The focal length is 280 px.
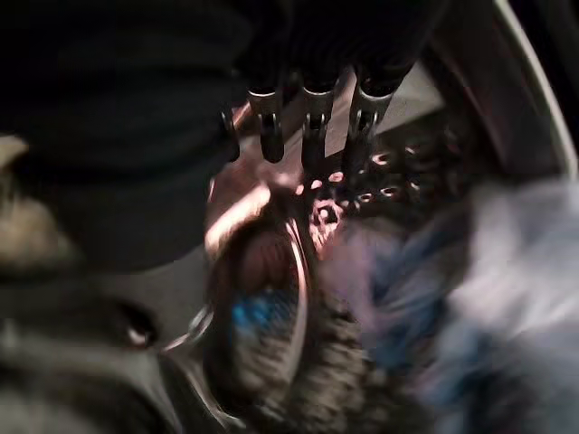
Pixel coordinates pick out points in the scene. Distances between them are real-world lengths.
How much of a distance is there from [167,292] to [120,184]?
6.1cm

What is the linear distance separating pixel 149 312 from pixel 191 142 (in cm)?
8.7

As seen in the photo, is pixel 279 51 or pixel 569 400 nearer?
pixel 279 51

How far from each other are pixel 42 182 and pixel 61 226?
0.068 feet

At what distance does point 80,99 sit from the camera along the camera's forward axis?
66 millimetres

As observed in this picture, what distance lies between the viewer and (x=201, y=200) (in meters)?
0.099

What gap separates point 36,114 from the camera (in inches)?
2.60

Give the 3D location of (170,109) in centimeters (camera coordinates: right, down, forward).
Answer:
(-2.5, -2.8, 6.7)

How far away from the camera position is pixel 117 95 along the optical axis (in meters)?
0.061

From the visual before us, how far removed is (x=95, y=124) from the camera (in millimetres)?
69

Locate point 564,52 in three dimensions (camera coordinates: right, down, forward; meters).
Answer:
(0.160, -0.099, 0.154)

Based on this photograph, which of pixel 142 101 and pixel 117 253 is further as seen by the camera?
pixel 117 253

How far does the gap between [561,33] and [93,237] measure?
0.247 m

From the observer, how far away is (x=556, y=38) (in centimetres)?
15.2

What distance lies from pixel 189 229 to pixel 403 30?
3.45 inches

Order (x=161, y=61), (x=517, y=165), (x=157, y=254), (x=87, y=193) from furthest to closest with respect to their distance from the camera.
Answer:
(x=517, y=165), (x=157, y=254), (x=87, y=193), (x=161, y=61)

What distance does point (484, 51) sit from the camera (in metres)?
0.174

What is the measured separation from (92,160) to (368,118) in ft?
0.322

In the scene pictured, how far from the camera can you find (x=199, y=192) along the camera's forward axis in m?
0.094

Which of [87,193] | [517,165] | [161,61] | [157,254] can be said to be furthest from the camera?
[517,165]

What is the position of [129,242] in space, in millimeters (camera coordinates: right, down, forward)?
(-52, 4, 102)

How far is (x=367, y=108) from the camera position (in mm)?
109

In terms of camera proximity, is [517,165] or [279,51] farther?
[517,165]
